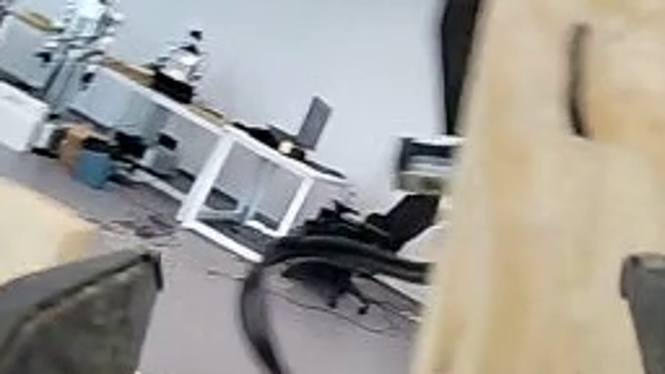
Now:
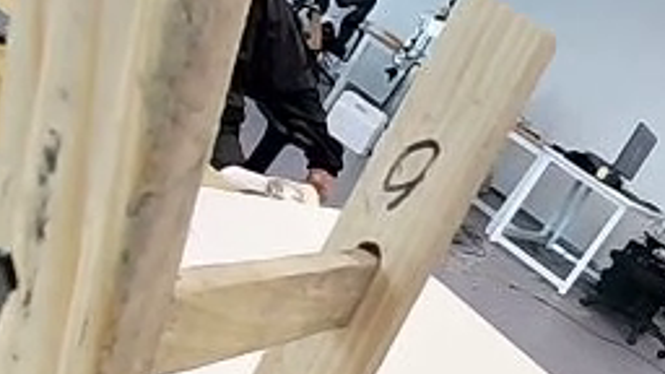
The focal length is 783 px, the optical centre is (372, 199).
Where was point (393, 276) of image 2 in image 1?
out of view
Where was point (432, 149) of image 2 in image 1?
moved
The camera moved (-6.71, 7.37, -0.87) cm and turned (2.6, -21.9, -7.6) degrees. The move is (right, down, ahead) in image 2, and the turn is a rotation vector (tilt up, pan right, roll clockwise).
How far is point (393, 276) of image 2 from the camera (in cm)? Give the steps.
Same point in image 1: out of view, so can't triangulate
Depth ≈ 23.6 cm
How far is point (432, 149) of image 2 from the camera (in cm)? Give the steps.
Same point in image 1: it moved, so can't triangulate
Depth ≈ 23.0 cm
